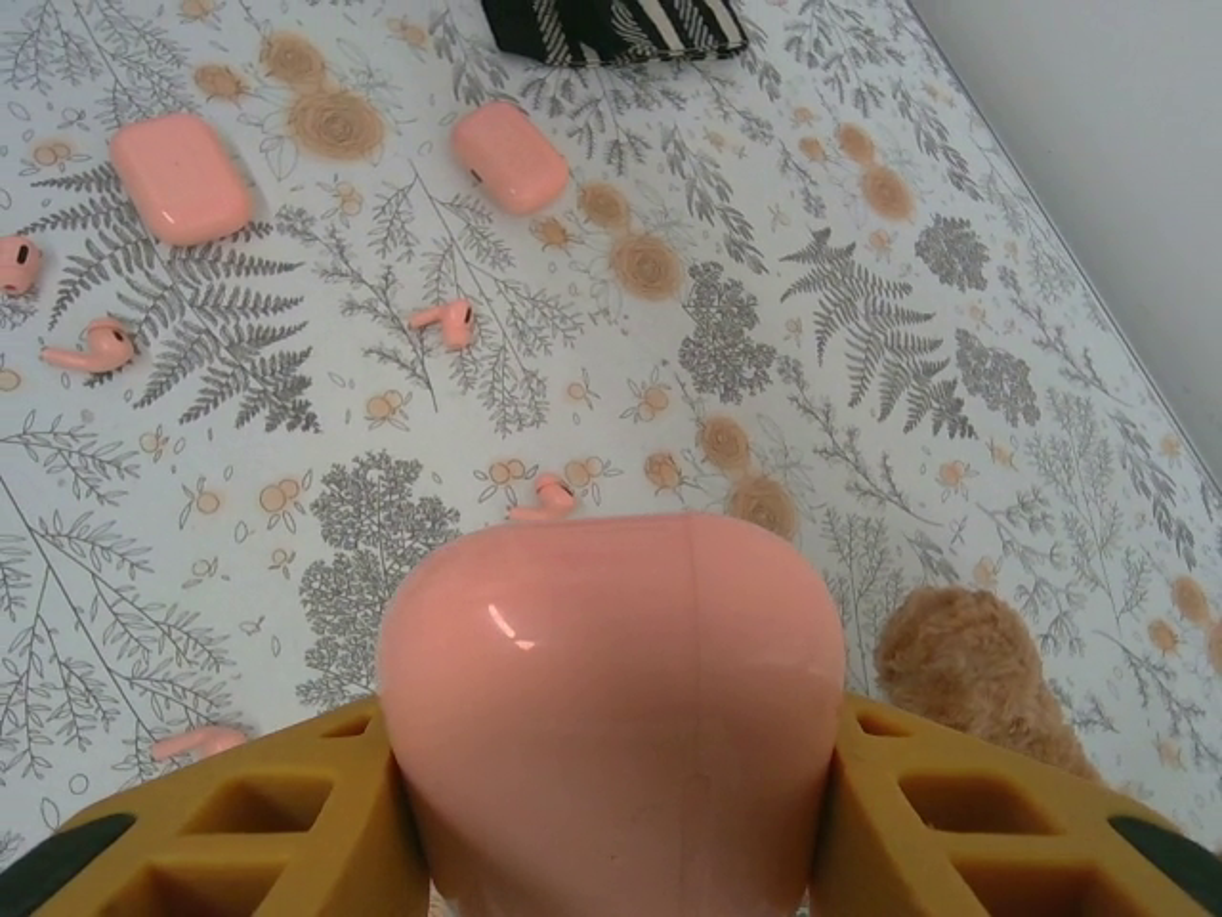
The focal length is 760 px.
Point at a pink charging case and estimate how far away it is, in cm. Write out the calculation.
Pixel: (503, 148)
Endpoints: (470, 113), (550, 203)
Size in the image = √((550 - 470)² + (203 - 113)²) = 120 px
True size ≈ 6.0 cm
Depth = focal length × true size / size in the image = 760 × 6.0 / 120 = 38.0 cm
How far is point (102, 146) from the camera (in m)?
0.335
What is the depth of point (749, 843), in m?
0.071
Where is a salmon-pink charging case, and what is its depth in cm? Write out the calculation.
Pixel: (176, 170)
Endpoints: (151, 121), (213, 239)
Size in the image = √((213 - 151)² + (239 - 121)²) = 133 px
True size ≈ 5.8 cm
Depth = focal length × true size / size in the image = 760 × 5.8 / 133 = 33.1 cm
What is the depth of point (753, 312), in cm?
42.5
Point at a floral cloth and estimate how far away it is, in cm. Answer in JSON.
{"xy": [795, 310], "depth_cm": 43.6}
